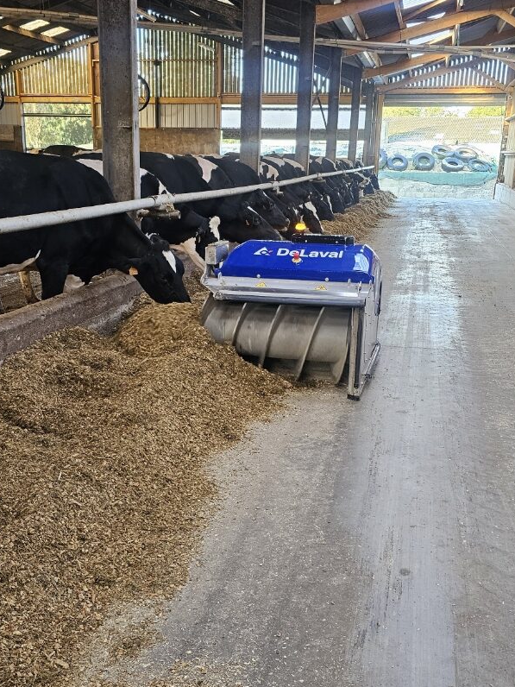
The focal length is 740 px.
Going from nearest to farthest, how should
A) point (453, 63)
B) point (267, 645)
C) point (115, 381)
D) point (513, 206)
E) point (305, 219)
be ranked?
1. point (267, 645)
2. point (115, 381)
3. point (305, 219)
4. point (513, 206)
5. point (453, 63)

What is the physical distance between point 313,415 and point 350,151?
995 inches

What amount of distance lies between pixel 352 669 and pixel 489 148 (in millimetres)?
56300

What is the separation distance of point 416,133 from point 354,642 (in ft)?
196

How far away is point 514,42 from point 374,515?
97.1 ft

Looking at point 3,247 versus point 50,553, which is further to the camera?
point 3,247

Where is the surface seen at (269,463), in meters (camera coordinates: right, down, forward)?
(0.06, 0.60, 3.65)

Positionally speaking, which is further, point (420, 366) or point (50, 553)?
point (420, 366)

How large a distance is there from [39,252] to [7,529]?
3.61 meters

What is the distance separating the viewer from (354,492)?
3.37 m

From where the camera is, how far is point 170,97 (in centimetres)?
3024

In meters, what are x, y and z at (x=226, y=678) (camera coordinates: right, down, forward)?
(-0.09, 0.98, 2.08)

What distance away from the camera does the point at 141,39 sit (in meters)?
30.4

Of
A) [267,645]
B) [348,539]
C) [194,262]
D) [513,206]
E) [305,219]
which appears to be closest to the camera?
[267,645]

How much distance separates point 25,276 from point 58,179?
3.56ft

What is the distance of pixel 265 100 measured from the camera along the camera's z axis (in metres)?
29.7

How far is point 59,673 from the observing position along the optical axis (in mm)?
2004

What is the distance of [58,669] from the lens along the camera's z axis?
6.62ft

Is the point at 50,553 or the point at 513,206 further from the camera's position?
the point at 513,206

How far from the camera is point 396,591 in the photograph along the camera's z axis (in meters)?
2.59

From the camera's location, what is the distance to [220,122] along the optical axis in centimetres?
3034

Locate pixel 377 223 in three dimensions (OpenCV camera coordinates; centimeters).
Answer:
(262, -261, 1665)

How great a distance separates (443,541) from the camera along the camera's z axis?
295 centimetres
